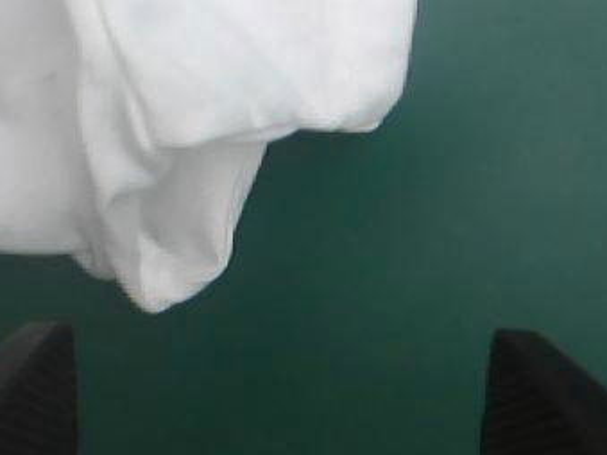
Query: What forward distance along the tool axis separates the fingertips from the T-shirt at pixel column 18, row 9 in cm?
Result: 9.9
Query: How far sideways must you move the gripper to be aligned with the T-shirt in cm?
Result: left: 5.9
